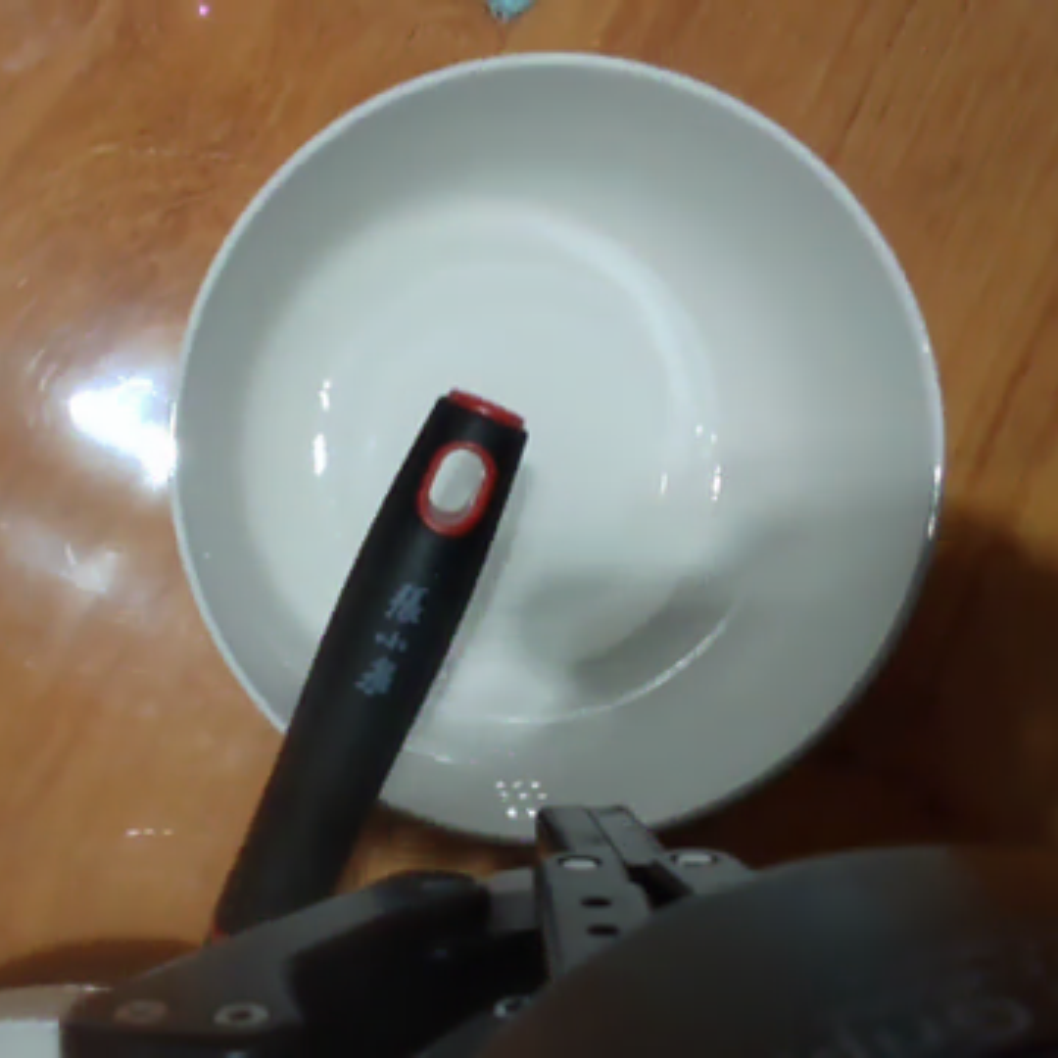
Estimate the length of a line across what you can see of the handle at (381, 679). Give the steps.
Actual size ≈ 2.5 cm
Edge pixels: (315, 652), (424, 697)
Size in pixels = √((424 − 315)² + (697 − 652)²) = 118 px
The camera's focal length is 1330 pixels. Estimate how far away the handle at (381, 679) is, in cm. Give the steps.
Distance = focal length × actual size ÷ size in pixels = 1330 × 2.5 ÷ 118 = 28.2 cm
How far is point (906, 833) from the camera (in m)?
0.399
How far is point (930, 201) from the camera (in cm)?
39.6
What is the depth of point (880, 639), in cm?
31.3
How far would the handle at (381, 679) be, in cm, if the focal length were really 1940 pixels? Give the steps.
Distance = focal length × actual size ÷ size in pixels = 1940 × 2.5 ÷ 118 = 41.1 cm
